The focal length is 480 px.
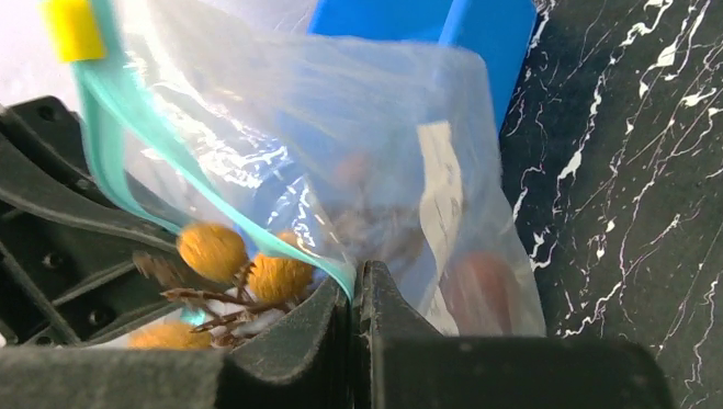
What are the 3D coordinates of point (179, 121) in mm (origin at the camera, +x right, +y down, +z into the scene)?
(-51, -23, 136)

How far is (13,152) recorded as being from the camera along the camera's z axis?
0.190 meters

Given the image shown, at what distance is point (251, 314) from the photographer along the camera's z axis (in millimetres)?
157

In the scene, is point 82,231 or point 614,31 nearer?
point 82,231

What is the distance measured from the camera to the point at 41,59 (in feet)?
1.830

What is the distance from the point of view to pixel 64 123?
210mm

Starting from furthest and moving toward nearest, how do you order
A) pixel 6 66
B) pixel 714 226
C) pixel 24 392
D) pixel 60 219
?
pixel 6 66 > pixel 714 226 > pixel 60 219 > pixel 24 392

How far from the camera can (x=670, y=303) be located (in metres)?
0.305

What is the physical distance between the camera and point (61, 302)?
0.638 ft

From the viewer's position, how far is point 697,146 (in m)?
0.325

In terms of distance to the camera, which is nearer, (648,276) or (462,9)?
(648,276)

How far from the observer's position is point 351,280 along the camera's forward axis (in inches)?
5.11

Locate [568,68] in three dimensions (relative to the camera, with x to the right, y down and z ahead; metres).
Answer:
(0.194, -0.127, 0.437)

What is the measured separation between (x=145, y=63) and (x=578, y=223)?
1.130ft

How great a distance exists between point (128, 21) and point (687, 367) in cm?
34.3

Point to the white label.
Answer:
(441, 183)

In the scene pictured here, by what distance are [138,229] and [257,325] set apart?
0.062m

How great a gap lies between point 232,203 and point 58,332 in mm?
117
